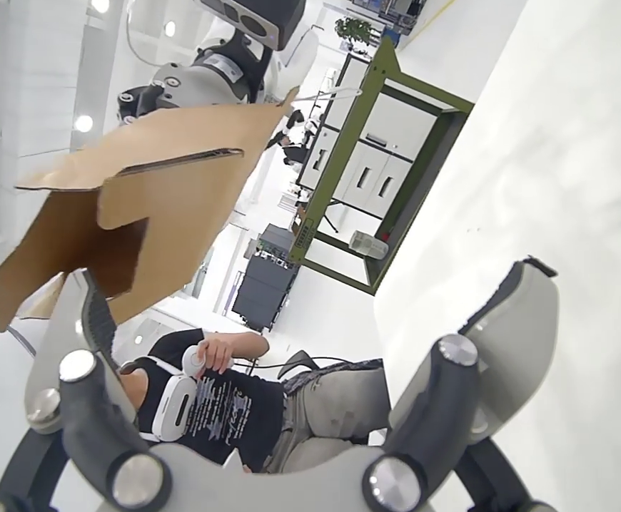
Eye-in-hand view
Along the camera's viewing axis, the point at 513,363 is 83mm out.
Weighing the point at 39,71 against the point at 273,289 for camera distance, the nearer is the point at 39,71.
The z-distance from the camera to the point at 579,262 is 268mm.
